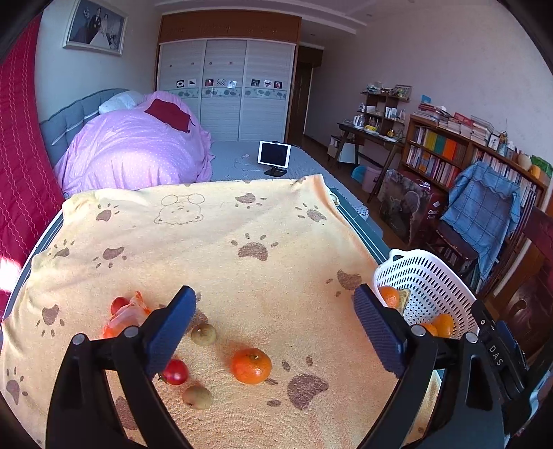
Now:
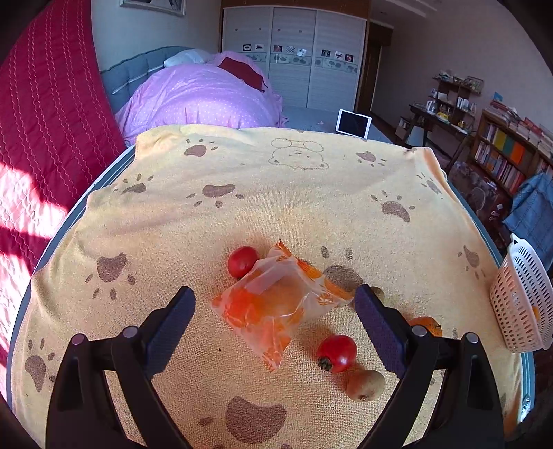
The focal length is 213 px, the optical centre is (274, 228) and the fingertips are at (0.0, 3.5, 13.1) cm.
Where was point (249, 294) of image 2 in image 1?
[109, 329]
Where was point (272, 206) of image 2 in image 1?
[142, 264]
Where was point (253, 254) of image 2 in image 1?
[122, 302]
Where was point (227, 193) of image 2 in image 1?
[117, 255]
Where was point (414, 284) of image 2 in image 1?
[260, 318]
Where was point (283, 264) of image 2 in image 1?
[129, 309]
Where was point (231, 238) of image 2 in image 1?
[116, 290]
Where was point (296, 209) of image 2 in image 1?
[159, 264]
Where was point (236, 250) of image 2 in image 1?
[113, 300]
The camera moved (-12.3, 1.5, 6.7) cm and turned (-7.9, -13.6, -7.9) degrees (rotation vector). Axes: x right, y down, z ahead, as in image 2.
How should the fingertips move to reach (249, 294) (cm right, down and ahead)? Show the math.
Match in image 1: (109, 329)
Lens distortion: too large to triangulate
Depth ~ 13.1 cm
Right of the camera ~ -1.6 cm
Down from the camera ~ 4.2 cm
From the fingertips = (right, down, depth) - fingertips = (-1.6, 4.2, 13.1) - (0.0, 3.5, 13.1) = (-1.6, 0.7, 0.0) cm
Between the fingers? yes
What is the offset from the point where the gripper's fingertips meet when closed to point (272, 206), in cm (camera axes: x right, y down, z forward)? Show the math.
Match in image 1: (142, 264)
Lens distortion: too large to triangulate
Depth ~ 24.3 cm
Right of the camera = (x - centre x) * depth / focal length = (272 - 274) * 24.3 / 213 = -0.2 cm
Down from the camera = (y - centre y) * depth / focal length = (206 - 228) * 24.3 / 213 = -2.5 cm
From the fingertips = (right, down, depth) - fingertips = (-0.2, -2.5, 24.3) - (0.0, 3.5, 13.1) = (-0.2, -6.0, 11.2) cm
Between the fingers? no
